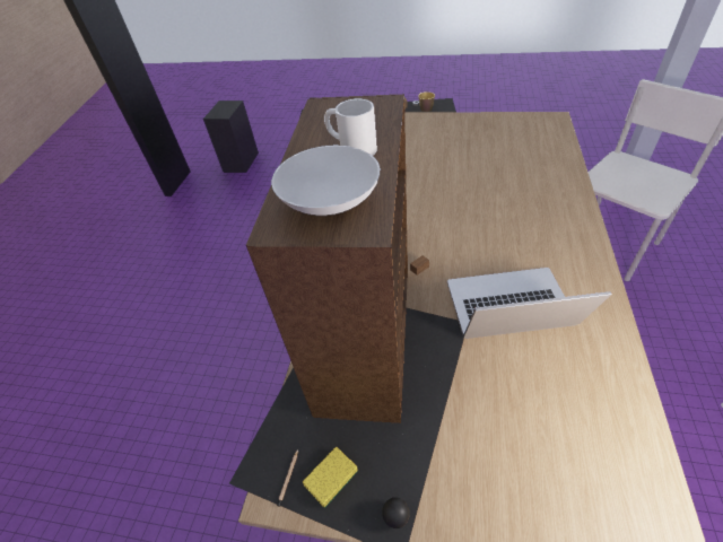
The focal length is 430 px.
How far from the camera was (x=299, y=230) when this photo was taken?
0.666 metres

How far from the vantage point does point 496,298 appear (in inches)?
49.81

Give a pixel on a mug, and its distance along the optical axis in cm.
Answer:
(356,125), 74.1 cm

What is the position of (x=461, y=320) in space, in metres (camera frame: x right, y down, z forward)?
(0.286, 0.140, 1.225)

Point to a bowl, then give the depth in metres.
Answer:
(325, 178), 0.749 metres

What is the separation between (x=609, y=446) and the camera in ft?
3.164

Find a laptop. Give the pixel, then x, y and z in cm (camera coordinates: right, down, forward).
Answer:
[516, 313], at (38.2, 10.4, 105.6)

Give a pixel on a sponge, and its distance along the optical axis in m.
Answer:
[330, 477], 0.948 m

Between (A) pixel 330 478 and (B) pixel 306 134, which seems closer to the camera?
(B) pixel 306 134

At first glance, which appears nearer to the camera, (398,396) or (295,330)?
(295,330)

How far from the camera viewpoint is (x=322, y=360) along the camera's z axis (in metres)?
0.871

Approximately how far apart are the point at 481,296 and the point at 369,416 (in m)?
0.499

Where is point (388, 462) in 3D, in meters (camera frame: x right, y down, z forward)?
(0.061, 0.439, 0.984)

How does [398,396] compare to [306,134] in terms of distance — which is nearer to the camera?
[306,134]

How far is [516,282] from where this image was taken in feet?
4.269

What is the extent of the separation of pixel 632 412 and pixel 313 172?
36.26 inches

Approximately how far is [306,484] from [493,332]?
61.1 cm

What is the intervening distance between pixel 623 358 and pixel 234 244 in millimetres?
2335

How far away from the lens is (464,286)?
131.1 centimetres

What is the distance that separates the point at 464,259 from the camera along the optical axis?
1.407 metres

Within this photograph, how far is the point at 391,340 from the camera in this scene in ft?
2.599
